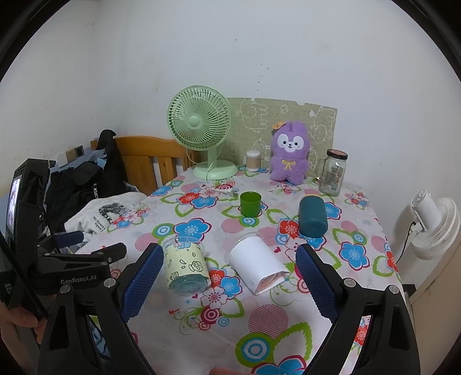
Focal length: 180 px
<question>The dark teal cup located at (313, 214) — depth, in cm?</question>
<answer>35.0</answer>
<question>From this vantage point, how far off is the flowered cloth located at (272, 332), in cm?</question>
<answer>18.9</answer>
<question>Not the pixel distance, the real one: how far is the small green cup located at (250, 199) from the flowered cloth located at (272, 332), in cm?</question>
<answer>31.7</answer>
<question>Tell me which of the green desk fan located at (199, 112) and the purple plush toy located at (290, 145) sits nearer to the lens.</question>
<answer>green desk fan</answer>
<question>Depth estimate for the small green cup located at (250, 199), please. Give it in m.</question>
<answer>0.448</answer>
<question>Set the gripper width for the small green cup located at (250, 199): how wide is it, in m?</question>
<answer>0.049</answer>
